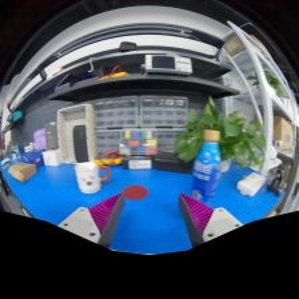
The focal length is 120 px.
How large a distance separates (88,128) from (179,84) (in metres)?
0.542

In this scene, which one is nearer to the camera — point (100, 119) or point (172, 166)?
point (172, 166)

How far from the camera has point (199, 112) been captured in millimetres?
793

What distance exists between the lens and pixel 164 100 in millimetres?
616

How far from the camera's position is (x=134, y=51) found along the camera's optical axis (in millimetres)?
496

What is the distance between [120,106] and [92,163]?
0.381m

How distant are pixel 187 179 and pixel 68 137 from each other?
0.753 meters

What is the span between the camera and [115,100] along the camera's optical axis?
2.003ft

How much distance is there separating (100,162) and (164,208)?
431 millimetres

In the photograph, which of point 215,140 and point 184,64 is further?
point 184,64

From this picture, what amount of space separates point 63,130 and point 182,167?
0.744 metres

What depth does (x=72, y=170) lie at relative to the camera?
20.16 inches

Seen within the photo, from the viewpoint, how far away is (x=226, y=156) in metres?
0.354

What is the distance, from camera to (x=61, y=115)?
56.3 centimetres

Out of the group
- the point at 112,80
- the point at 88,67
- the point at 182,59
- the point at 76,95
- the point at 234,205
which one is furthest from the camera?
the point at 76,95

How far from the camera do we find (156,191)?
1.246 feet

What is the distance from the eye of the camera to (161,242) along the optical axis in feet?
0.599

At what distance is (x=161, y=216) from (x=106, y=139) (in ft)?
1.802

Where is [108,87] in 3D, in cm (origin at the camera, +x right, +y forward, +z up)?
(-24.1, 58.0, 35.7)

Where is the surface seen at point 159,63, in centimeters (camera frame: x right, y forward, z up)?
(4.0, 40.6, 37.2)

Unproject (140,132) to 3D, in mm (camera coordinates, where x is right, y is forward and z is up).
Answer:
(-50, 611, 85)

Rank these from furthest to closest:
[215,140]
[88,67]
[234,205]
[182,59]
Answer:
[88,67] > [182,59] > [234,205] > [215,140]

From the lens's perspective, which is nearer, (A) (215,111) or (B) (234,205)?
(B) (234,205)
